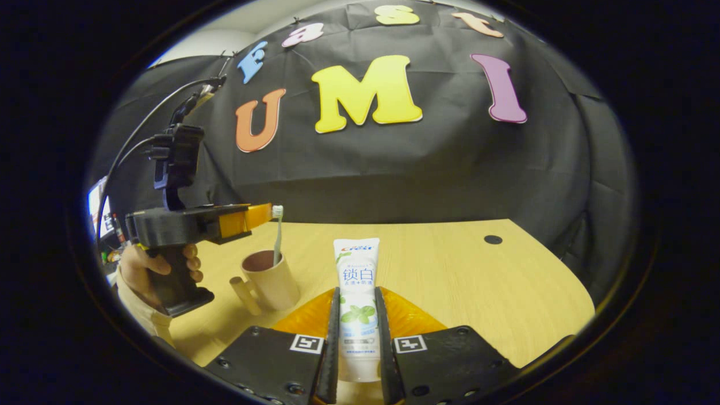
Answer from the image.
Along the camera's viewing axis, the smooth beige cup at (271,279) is 225 mm out.
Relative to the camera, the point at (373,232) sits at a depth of 529 mm.
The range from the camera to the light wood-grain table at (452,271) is 305 mm.
